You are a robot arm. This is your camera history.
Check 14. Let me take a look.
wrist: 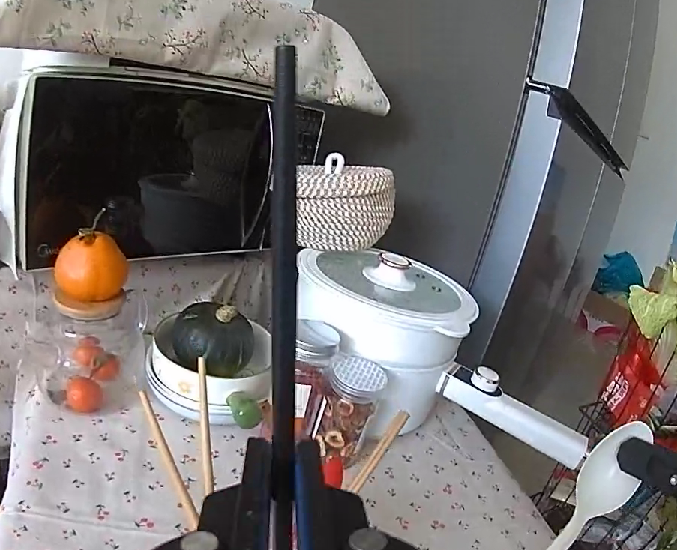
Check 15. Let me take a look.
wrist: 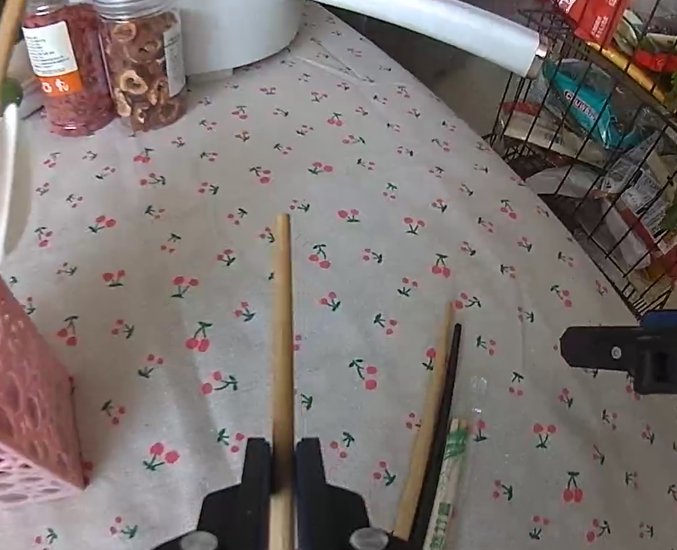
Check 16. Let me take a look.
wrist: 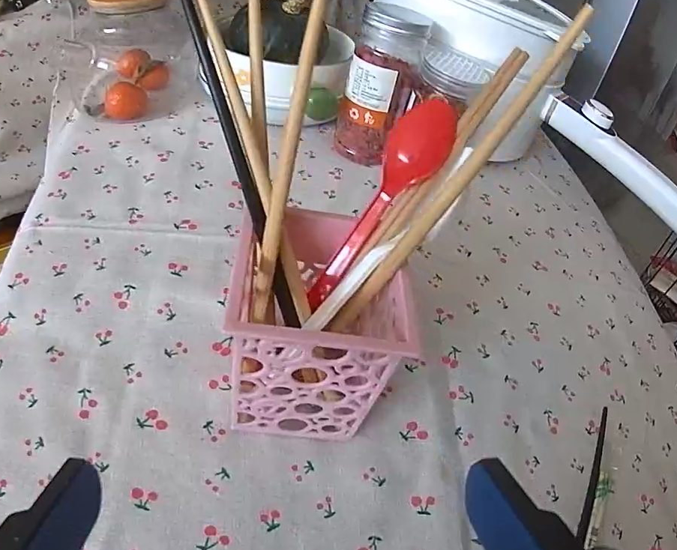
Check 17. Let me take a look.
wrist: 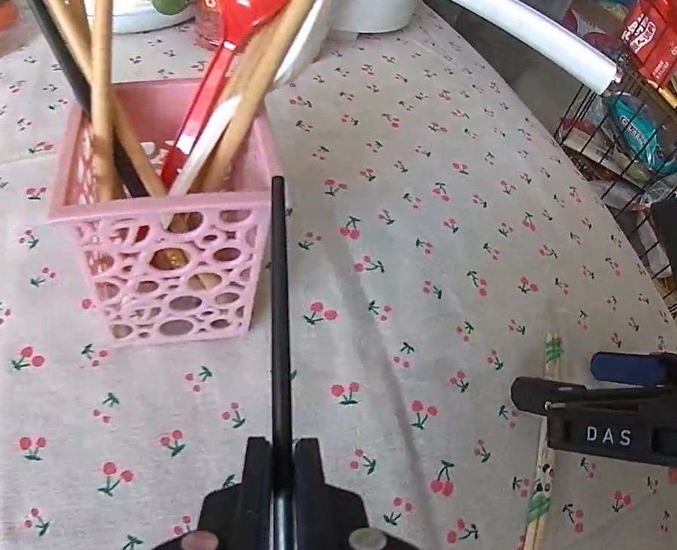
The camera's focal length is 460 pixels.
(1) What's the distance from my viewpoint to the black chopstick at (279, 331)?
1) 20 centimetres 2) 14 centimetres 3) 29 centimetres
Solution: 2) 14 centimetres
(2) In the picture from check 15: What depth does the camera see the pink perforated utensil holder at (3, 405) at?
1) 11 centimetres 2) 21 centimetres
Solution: 1) 11 centimetres
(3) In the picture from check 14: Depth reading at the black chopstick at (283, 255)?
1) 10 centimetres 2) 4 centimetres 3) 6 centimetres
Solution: 1) 10 centimetres
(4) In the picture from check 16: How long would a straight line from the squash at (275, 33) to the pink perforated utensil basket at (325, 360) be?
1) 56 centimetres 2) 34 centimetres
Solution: 2) 34 centimetres
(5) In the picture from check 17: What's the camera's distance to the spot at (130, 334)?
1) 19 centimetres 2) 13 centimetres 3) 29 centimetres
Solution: 1) 19 centimetres
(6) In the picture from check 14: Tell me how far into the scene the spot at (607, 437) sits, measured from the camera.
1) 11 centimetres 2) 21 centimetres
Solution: 2) 21 centimetres
